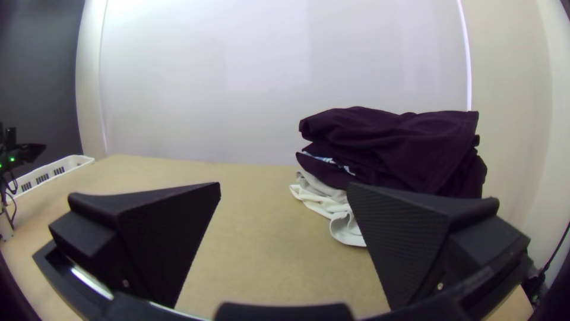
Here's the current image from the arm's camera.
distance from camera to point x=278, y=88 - 662 mm
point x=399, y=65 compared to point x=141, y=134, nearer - point x=399, y=65
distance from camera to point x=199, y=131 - 748 mm
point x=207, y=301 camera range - 158 mm
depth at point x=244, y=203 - 383 mm
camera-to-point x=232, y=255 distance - 241 mm
